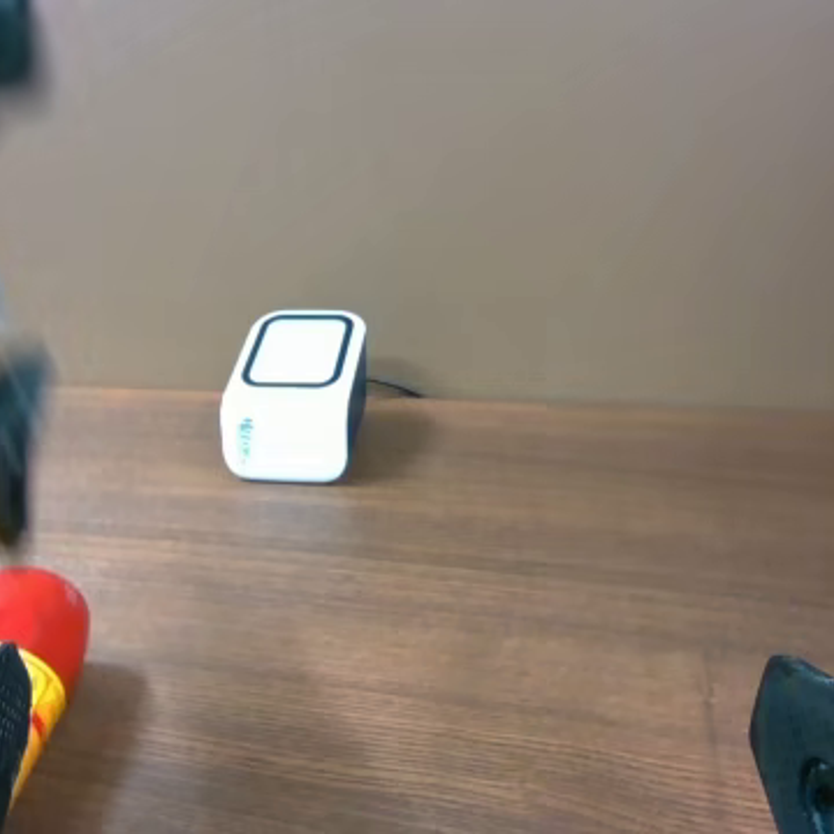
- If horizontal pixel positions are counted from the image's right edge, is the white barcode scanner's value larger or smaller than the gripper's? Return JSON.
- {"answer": "larger"}
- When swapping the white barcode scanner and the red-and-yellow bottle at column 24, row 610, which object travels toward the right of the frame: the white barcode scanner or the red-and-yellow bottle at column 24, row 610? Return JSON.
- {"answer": "the red-and-yellow bottle"}
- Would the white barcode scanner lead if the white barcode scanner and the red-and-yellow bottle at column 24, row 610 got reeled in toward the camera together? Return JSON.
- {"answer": "no"}
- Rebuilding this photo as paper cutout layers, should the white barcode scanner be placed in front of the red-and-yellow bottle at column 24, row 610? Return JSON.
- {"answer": "no"}
